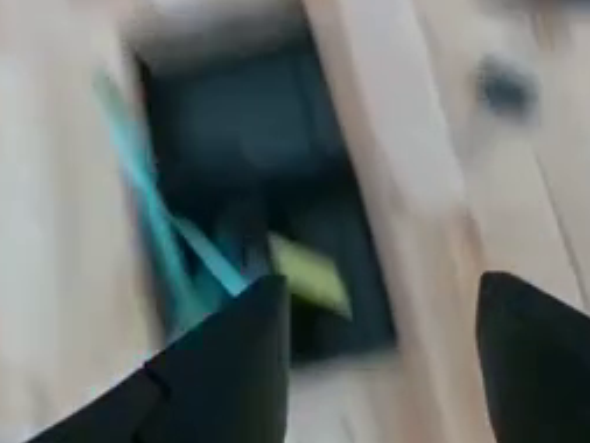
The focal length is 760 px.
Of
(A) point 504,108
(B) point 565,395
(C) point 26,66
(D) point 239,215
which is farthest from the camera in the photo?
(C) point 26,66

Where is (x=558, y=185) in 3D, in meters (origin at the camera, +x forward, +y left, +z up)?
(0.425, -0.150, 0.021)

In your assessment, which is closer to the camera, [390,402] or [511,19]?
[390,402]

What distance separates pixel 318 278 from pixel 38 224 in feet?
0.577

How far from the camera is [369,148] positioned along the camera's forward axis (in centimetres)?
44.2

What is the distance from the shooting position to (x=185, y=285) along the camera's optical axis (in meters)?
0.362

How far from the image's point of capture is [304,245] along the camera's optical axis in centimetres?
42.2

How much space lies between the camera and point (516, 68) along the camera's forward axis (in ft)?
1.462

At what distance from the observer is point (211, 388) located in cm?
7.2

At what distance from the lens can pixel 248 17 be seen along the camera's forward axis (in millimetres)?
474

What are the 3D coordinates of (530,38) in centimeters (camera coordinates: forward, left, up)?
(45.0, -14.4, 11.2)

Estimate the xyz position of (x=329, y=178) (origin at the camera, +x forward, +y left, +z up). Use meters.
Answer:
(0.424, -0.020, 0.025)

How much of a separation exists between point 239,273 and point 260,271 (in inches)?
0.57

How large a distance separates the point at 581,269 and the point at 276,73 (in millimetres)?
211

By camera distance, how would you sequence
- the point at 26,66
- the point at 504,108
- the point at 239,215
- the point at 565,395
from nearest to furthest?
the point at 565,395 → the point at 239,215 → the point at 504,108 → the point at 26,66

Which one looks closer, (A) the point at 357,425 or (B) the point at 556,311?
(B) the point at 556,311

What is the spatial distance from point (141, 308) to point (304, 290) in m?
0.099

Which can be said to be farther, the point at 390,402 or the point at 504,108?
the point at 504,108

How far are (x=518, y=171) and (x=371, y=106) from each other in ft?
0.309

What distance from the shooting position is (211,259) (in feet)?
1.203

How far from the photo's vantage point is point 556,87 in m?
0.440

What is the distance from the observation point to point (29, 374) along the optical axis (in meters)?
0.431

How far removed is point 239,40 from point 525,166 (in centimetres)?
19.1
